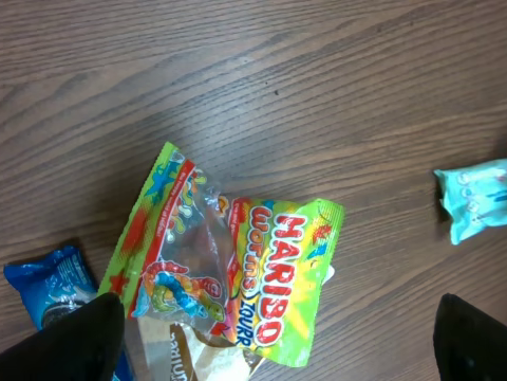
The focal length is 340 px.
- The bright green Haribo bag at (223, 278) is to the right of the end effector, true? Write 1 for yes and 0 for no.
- 0
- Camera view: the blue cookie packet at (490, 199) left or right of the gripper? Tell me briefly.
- Right, no doubt.
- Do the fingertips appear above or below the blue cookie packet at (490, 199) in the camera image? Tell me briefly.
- In the camera image, the fingertips are below the blue cookie packet at (490, 199).
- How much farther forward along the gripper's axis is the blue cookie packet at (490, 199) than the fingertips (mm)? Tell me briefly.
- Estimated 276 millimeters.
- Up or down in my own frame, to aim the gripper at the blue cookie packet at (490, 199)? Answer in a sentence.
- In the gripper's frame, the vertical direction toward the blue cookie packet at (490, 199) is down.
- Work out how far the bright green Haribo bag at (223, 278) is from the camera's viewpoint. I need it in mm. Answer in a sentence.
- It's about 267 millimeters away.
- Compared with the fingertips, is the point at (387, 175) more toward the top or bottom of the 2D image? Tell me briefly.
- The point at (387, 175) is closer to the top edge than the fingertips.
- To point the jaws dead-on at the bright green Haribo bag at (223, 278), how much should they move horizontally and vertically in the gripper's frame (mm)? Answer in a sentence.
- Go 39 millimeters to the left and 106 millimeters down.
